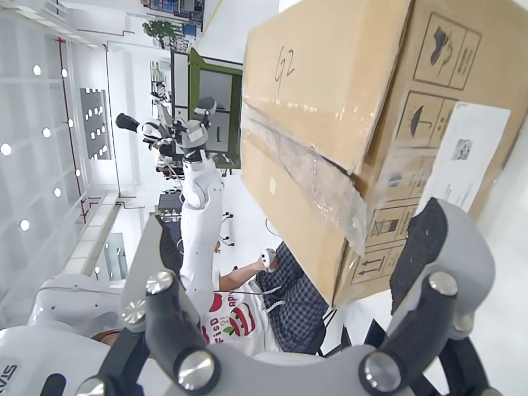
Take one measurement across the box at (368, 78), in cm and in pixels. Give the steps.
Real size ≈ 25.1 cm
Endpoints: (304, 0), (478, 213)
Size in pixels = √((478 - 304)² + (213 - 0)²) = 275 px
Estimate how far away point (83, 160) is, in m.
5.57
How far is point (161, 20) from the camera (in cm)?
476.8
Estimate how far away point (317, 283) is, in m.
0.23
